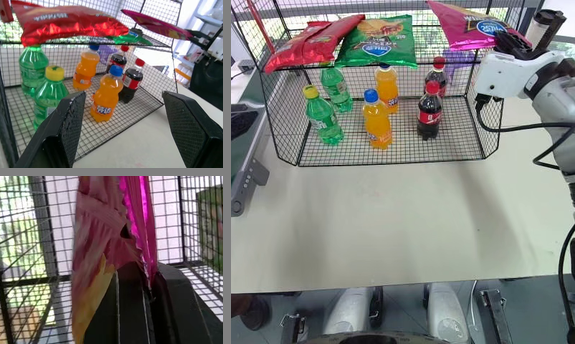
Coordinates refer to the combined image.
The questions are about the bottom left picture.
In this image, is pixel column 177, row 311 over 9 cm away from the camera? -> No
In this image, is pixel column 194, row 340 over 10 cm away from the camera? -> No
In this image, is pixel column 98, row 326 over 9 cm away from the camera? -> No
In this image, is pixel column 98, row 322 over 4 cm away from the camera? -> Yes
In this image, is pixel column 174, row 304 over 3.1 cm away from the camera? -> Yes
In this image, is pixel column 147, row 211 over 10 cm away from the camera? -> No
